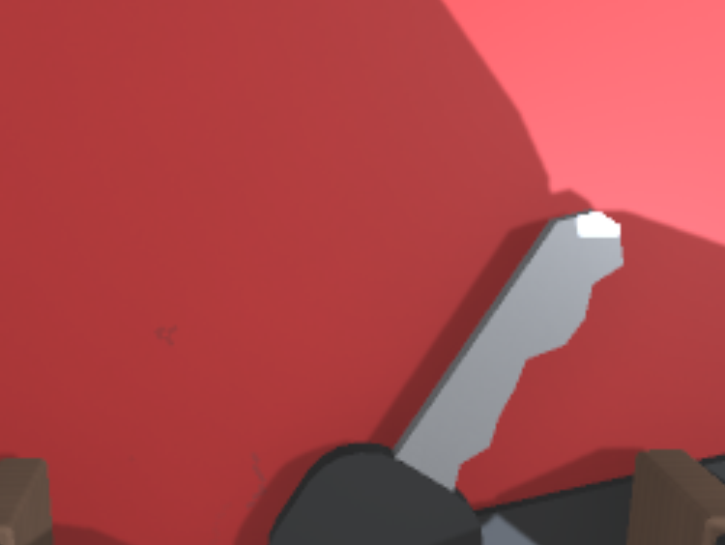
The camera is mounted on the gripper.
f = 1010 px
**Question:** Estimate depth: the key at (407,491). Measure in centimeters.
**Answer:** 10.9 cm

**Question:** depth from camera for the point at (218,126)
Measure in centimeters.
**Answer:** 10.7 cm

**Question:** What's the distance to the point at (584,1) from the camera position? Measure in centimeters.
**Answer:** 10.9 cm

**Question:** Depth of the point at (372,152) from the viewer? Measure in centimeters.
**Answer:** 10.9 cm

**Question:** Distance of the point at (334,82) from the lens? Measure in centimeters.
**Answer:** 10.8 cm

